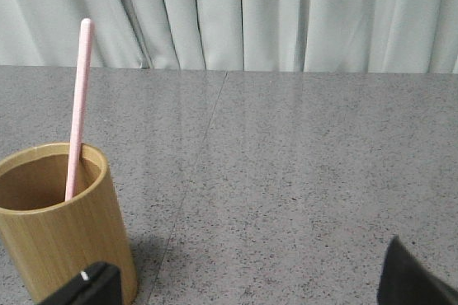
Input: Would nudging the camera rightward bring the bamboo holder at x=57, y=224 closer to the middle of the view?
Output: No.
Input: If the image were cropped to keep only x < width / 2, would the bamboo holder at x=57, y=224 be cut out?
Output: No.
